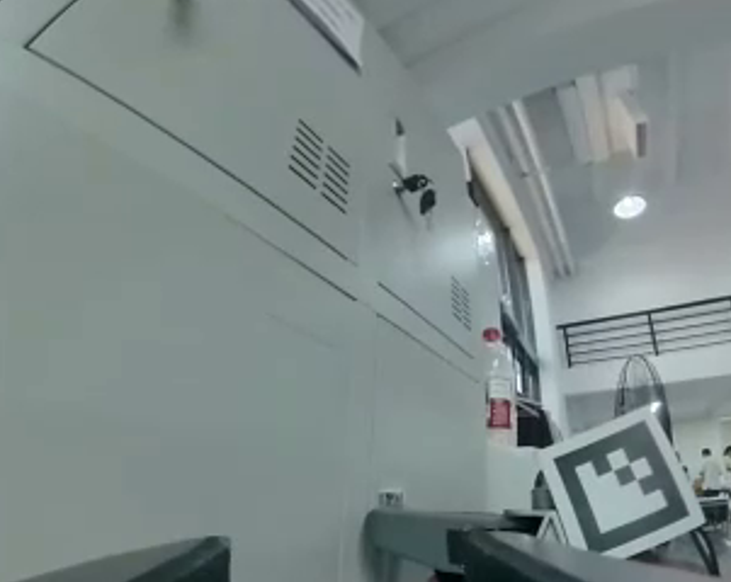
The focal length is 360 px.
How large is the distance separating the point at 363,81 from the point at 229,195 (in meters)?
0.299

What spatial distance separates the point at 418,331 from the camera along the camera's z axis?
0.376 meters

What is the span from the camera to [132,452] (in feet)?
0.416

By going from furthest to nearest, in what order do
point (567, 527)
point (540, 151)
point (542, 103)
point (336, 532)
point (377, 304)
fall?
1. point (540, 151)
2. point (542, 103)
3. point (377, 304)
4. point (336, 532)
5. point (567, 527)

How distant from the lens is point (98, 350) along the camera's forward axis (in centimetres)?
12.9

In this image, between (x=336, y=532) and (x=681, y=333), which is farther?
(x=681, y=333)

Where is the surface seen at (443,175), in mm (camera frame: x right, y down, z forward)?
(122, -185, 585)

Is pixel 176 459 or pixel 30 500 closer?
pixel 30 500

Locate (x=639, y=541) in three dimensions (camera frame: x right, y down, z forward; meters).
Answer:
(0.126, 0.105, 0.118)

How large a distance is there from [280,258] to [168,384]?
11.1 cm

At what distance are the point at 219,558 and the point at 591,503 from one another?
16.2 cm

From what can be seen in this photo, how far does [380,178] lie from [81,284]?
0.314 m

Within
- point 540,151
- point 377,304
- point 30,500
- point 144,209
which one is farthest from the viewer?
point 540,151

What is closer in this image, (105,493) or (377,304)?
(105,493)

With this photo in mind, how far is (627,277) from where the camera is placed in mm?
5685

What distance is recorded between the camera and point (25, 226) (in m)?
0.117

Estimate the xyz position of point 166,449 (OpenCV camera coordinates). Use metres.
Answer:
(-0.089, 0.068, 0.139)

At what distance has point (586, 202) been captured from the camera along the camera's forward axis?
530.0cm

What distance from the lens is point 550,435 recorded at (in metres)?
1.973

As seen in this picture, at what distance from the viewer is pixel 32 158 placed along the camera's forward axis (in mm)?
125

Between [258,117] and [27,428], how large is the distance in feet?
0.782

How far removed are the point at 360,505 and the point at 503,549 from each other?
0.635ft

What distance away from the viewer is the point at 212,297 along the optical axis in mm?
185
